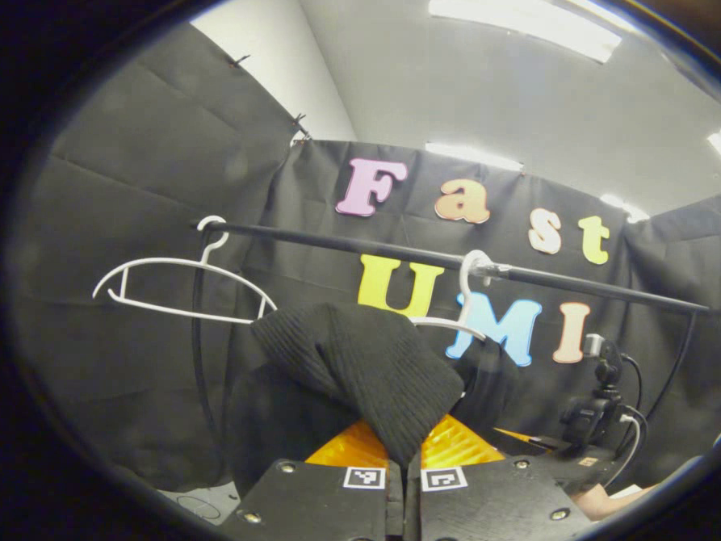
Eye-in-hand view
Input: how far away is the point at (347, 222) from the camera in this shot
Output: Roughly 114.1 cm from the viewpoint.
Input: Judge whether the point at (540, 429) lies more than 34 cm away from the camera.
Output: Yes.
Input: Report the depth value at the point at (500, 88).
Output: Depth: 169.0 cm.
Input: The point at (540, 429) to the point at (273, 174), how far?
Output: They're about 188.6 cm apart.
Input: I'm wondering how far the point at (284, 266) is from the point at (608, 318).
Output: Roughly 135.5 cm.
